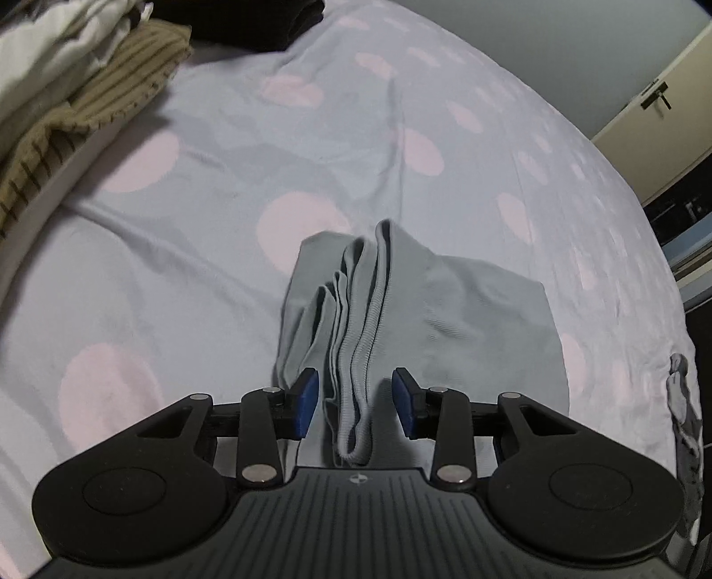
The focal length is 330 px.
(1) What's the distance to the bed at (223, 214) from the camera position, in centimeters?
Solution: 20.3
